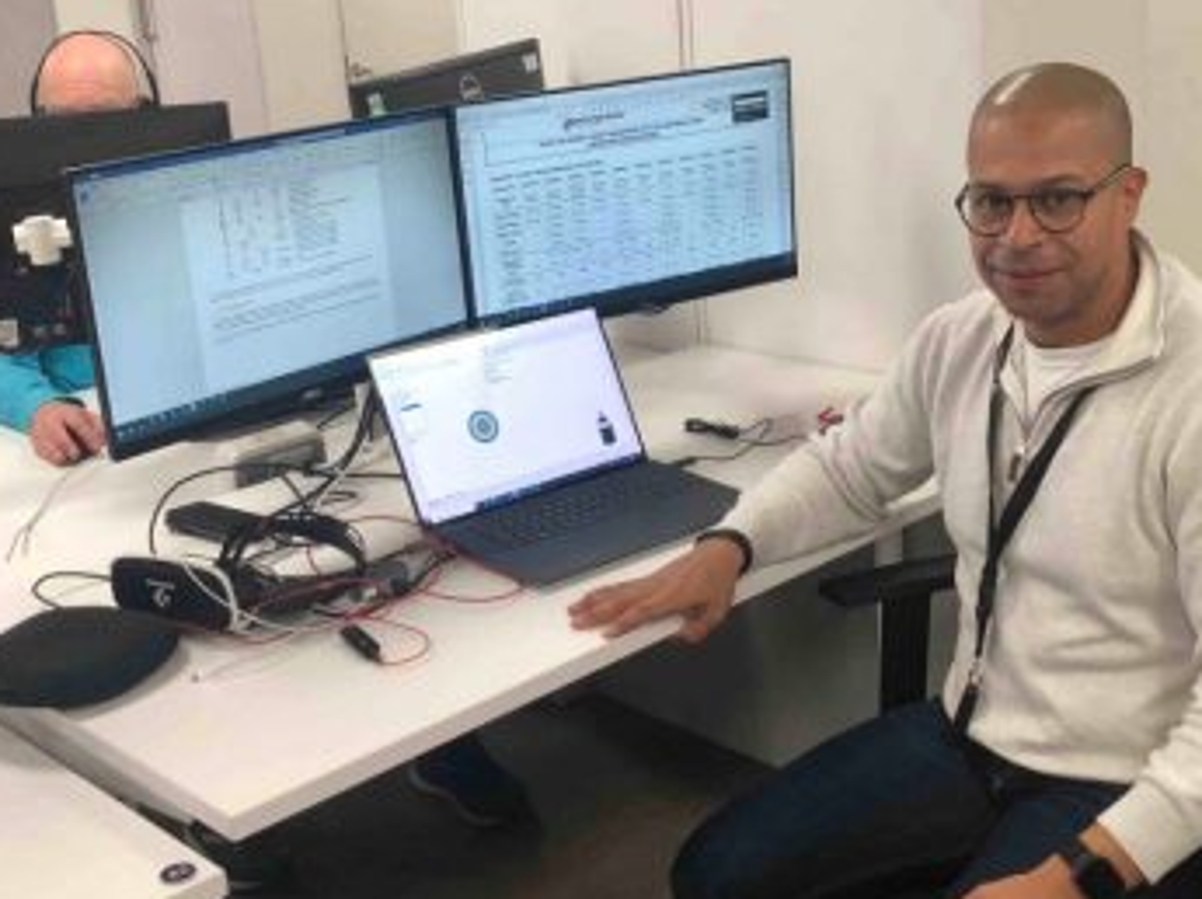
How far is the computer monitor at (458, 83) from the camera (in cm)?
276.2
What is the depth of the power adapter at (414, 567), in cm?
192.2
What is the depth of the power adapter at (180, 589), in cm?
177.1
